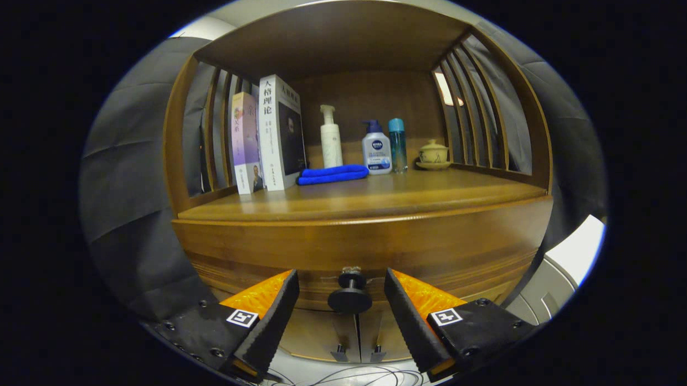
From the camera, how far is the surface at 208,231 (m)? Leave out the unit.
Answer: 0.168
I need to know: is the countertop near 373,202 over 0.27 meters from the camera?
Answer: no
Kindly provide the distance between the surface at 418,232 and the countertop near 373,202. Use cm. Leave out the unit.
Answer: 5.4
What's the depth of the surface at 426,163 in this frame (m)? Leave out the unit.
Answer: 0.391
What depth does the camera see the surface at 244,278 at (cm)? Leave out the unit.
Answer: 17.2
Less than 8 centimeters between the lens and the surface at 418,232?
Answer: no
